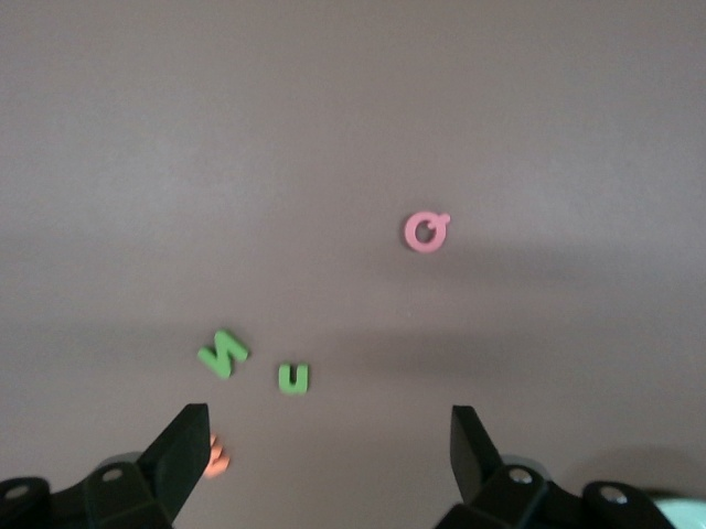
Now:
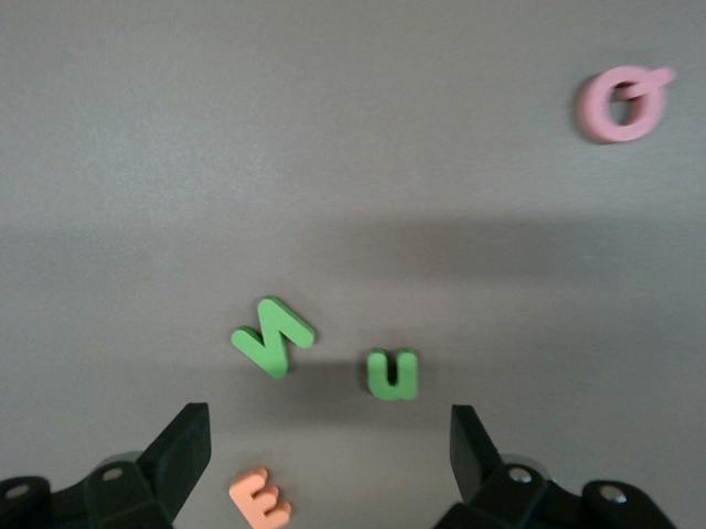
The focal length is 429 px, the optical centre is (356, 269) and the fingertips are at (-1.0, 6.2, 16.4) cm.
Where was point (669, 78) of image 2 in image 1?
[447, 220]
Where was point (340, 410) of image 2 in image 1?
[261, 399]
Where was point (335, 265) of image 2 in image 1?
[263, 311]
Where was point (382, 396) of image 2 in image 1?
[286, 391]
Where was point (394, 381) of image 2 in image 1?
[294, 382]
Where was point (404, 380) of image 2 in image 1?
[300, 382]
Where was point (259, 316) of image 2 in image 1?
[215, 341]
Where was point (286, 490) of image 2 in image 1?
[226, 448]
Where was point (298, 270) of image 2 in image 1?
[241, 313]
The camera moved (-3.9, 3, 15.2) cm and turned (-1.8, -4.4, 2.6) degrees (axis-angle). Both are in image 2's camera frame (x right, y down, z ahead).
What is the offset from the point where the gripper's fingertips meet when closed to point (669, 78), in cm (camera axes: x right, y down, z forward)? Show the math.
Match in image 1: (447, 220)
Lens distortion: small
With the camera's turn undone = (447, 220) rotated by (1.8, 4.4, -2.6) degrees = (480, 200)
Disparity in x = 480 − 669 = -189 px
Pixels from centre = 480 − 356 = 124 px
Depth = (focal length × move right − pixels from centre × move ahead) / disparity = (429 × (-3.9) − 124 × 15.2) / (-189) = (-1673.1 − 1884.8) / (-189) = -3557.9 / (-189) = 18.8 cm
Right of the camera ≈ 13.9 cm
Down from the camera ≈ -8.4 cm
Offset = (right, down, depth) − fingertips = (13.9, -8.4, 18.8) − (-1.0, 6.2, 16.4) = (14.9, -14.6, 2.4) cm
Is that point where the fingertips would close? no
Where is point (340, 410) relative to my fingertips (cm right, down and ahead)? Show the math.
Match in image 1: (261, 399)
Lens distortion: small
With the camera's turn undone = (261, 399) rotated by (1.8, 4.4, -2.6) degrees = (301, 386)
Disparity in x = 301 − 340 = -39 px
Pixels from centre = 301 − 356 = -55 px
Depth = (focal length × move right − pixels from centre × move ahead) / disparity = (429 × (-3.9) − (-55) × 15.2) / (-39) = (-1673.1 − (-836)) / (-39) = -837.1 / (-39) = 21.5 cm
Right of the camera = (x − centre x) × depth / focal length = (340 − 356) × 21.5 / 429 = -0.8 cm
Down from the camera = (y − centre y) × depth / focal length = (410 − 269) × 21.5 / 429 = 7.1 cm
Offset = (right, down, depth) − fingertips = (-0.8, 7.1, 21.5) − (-1.0, 6.2, 16.4) = (0.2, 0.9, 5.1) cm
Is that point where the fingertips would close? no
